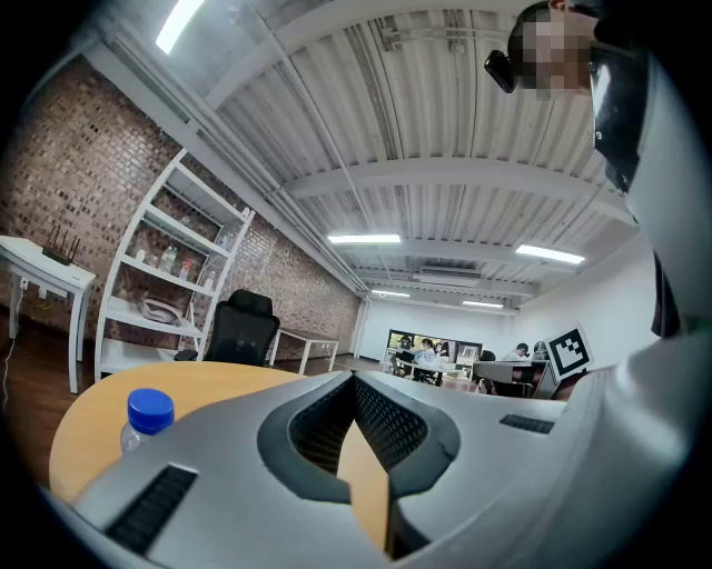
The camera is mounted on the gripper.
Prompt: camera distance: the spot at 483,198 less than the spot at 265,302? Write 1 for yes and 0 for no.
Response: 0

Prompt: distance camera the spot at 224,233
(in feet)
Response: 5.8 ft

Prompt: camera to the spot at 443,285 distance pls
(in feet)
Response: 14.6 ft

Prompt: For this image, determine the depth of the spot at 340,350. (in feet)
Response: 17.7 ft

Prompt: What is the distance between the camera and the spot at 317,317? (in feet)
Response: 13.1 ft

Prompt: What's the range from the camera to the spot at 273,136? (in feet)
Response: 4.9 ft

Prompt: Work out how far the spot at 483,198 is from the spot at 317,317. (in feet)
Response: 12.9 ft

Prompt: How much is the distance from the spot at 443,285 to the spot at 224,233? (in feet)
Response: 16.3 ft

